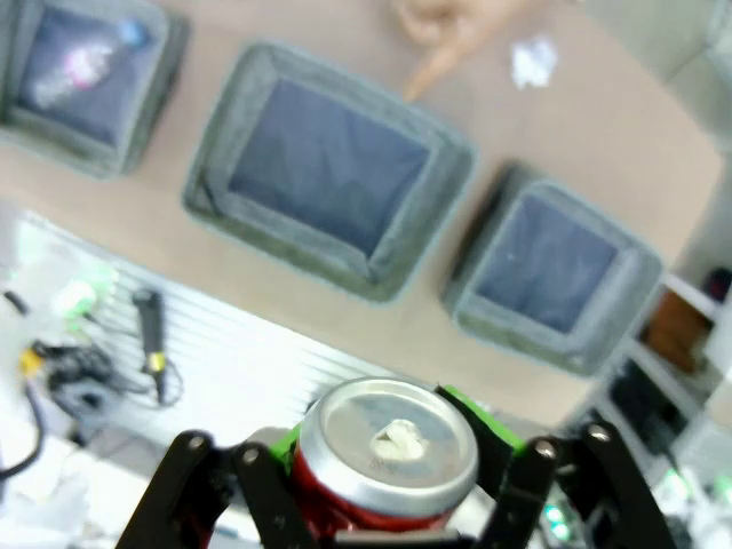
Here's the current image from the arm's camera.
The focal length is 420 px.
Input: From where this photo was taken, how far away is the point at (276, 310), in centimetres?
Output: 58 centimetres from the camera.
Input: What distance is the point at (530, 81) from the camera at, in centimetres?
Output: That's 47 centimetres.
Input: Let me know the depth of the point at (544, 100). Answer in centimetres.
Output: It's roughly 48 centimetres from the lens.
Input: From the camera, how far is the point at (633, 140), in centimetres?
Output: Looks like 51 centimetres.
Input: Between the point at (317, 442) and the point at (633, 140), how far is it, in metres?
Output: roughly 0.63 metres
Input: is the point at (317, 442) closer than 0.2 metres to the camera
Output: yep
